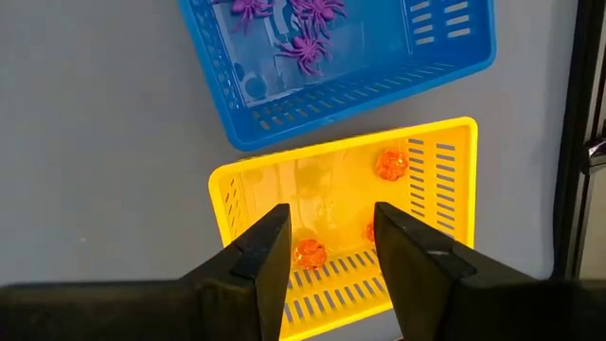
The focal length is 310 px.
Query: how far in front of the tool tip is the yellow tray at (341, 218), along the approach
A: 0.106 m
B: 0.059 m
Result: A: 0.106 m
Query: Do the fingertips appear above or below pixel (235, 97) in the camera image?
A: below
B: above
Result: A: below
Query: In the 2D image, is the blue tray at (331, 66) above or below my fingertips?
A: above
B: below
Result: A: above
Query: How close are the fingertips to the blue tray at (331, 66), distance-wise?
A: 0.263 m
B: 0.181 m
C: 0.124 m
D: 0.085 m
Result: C: 0.124 m
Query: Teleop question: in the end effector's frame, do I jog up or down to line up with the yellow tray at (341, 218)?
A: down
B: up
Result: A: down
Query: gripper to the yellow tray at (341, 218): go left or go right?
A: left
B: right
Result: B: right
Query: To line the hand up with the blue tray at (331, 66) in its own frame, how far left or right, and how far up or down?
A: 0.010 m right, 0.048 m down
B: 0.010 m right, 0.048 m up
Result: B: 0.010 m right, 0.048 m up
